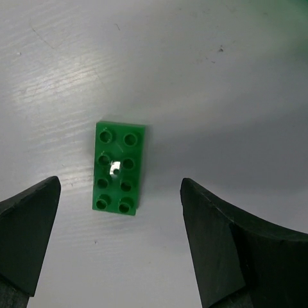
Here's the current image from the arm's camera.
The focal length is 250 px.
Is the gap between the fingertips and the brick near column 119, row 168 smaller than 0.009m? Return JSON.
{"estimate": false}

